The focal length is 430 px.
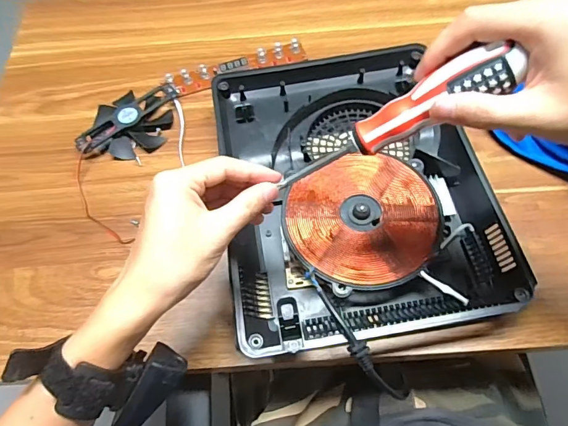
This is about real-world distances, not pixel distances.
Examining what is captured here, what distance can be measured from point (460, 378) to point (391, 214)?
26.9 centimetres

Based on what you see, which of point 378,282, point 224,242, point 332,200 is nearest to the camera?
point 224,242

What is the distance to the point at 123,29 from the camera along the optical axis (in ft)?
2.173

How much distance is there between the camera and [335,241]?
0.420 metres

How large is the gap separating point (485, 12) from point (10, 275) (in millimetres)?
513

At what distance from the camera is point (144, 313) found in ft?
0.941

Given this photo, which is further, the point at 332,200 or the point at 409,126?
the point at 332,200

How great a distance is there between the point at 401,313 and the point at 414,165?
0.157 metres

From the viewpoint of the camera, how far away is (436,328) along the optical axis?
1.398 ft

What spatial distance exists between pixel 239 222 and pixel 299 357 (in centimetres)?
18.3

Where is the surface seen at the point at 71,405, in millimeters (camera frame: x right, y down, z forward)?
(-138, 126, 278)

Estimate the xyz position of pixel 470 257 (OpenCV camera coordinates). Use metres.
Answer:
(0.192, 0.046, 0.440)

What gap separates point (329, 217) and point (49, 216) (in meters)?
0.333

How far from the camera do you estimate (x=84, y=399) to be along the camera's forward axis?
279 millimetres

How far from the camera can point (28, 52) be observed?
0.625 m

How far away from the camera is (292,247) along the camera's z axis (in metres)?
0.422

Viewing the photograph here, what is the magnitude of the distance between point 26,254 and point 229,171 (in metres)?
0.316

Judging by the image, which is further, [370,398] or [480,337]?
[370,398]

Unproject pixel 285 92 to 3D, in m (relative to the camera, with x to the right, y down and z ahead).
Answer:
(0.002, -0.153, 0.542)

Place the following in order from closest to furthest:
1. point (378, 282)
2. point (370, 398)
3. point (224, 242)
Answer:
point (224, 242) < point (378, 282) < point (370, 398)

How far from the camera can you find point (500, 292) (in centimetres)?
40.7

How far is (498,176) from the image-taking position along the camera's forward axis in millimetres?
505

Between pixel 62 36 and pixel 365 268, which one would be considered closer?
pixel 365 268
